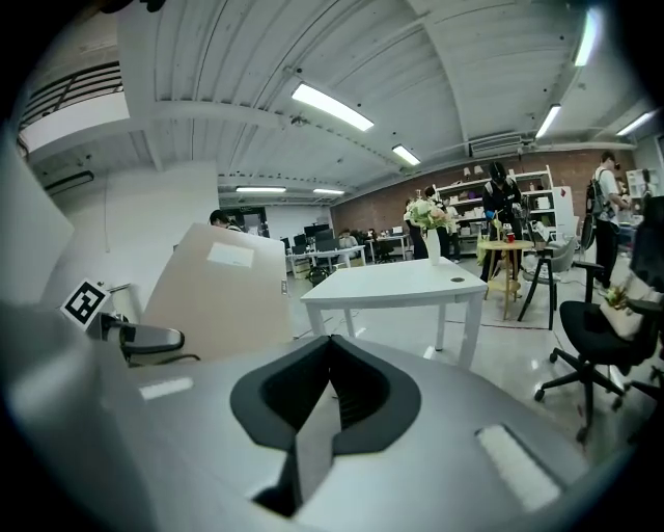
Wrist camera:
**What's the depth of the spot at pixel (x=255, y=300) in this frame?**
About 28.3 cm

**Which sits closer to the camera, the white table at (x=399, y=283) or the spot at pixel (x=451, y=284), in this frame?**
The spot at pixel (x=451, y=284)

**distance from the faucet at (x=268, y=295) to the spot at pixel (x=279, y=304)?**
Not found

**Relative to the camera, is the spot at pixel (x=294, y=231) nearer than the spot at pixel (x=268, y=317)? Reply YES or NO.**
NO

